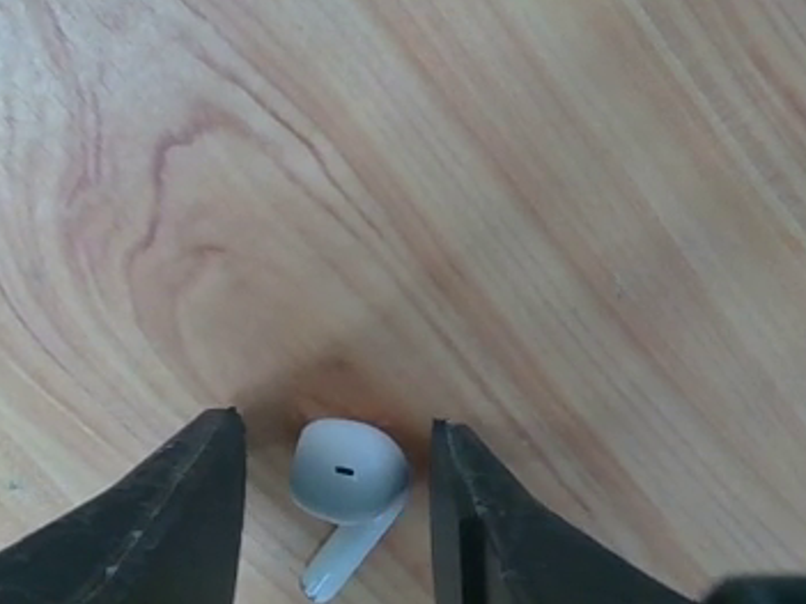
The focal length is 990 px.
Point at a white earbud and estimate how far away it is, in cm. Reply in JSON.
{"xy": [350, 465], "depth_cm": 14.6}
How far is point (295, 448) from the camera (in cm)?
15.3
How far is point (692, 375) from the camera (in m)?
0.147
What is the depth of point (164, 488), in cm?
11.4
